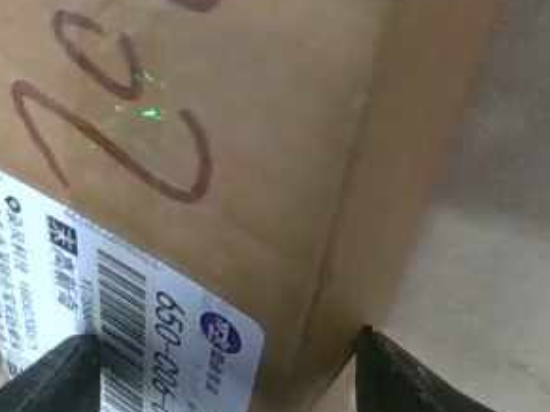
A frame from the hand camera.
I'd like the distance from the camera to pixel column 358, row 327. Approximately 14.8 cm
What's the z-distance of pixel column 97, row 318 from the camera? Approximately 13.7 cm
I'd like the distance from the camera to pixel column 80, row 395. Approximately 12.1 cm
